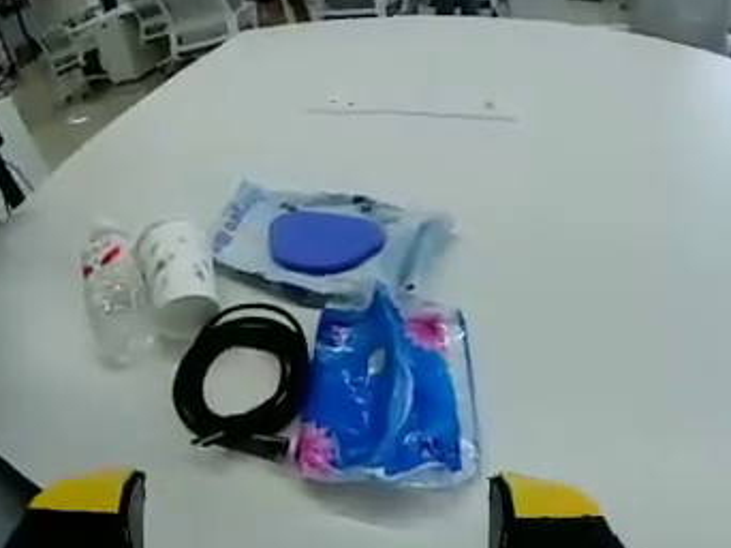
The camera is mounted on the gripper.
Looking at the image, the blue packet at (387, 414) is positioned relative to the bottle at (112, 285) in this vertical direction: down.
direction to move the blue packet at (387, 414) to reach the bottle at (112, 285), left or right: left
Relative to the white cup at (174, 247), the bottle at (112, 285) is, in the camera's directions, 6 centimeters to the left, 3 centimeters down and 0 centimeters forward.
